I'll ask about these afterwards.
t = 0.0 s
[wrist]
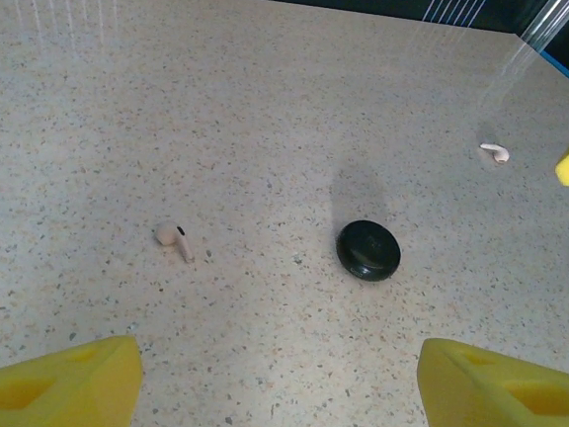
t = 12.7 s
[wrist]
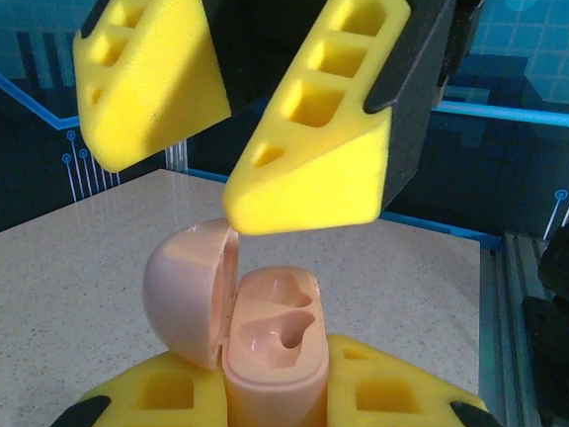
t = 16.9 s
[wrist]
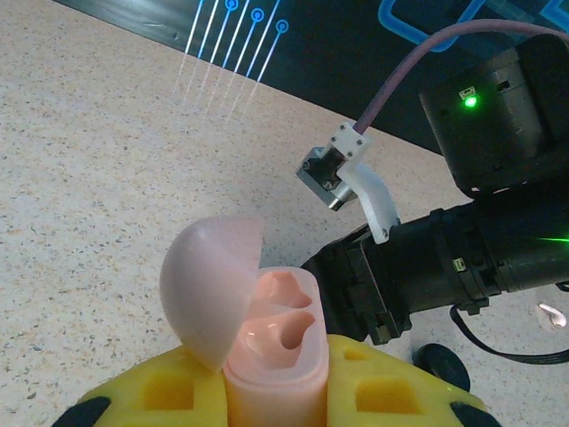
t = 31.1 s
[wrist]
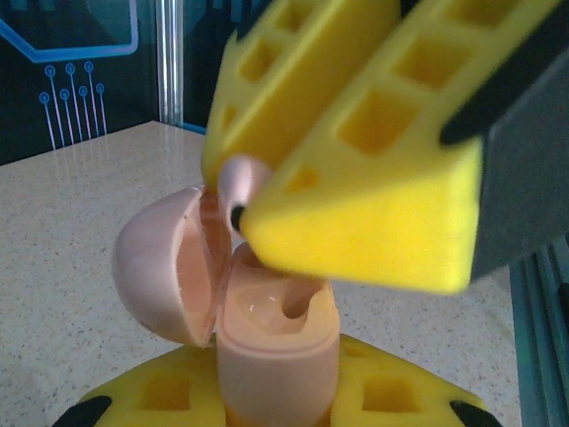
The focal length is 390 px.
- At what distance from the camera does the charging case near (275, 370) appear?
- around 54 millimetres
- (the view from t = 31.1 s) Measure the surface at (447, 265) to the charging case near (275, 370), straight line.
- around 32 millimetres
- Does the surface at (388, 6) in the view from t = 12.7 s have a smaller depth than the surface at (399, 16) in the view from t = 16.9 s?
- yep
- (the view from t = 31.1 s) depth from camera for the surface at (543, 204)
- around 66 millimetres
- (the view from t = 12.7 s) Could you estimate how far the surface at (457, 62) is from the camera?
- around 118 millimetres
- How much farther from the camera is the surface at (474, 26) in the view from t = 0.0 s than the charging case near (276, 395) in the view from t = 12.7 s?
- 661 millimetres
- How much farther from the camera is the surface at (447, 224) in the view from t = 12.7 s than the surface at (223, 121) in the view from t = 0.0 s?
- 381 millimetres
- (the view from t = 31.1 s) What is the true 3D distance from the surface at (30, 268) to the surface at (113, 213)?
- around 128 millimetres
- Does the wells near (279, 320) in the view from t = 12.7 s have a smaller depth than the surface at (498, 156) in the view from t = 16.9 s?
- yep
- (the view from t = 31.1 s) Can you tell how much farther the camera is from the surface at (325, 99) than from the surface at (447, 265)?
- around 21 millimetres
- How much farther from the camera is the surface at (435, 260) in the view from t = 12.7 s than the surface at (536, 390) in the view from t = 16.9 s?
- 221 millimetres
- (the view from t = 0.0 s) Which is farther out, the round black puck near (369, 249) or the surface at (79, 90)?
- the surface at (79, 90)
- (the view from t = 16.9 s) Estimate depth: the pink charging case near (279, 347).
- around 73 millimetres
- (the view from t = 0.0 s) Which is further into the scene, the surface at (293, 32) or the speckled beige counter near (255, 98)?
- the surface at (293, 32)
